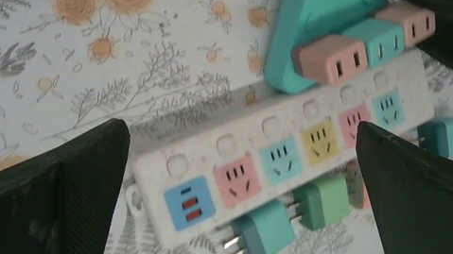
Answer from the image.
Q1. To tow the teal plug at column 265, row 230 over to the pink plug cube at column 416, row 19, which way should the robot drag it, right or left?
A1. right

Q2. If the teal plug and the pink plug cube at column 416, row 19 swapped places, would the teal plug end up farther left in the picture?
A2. no

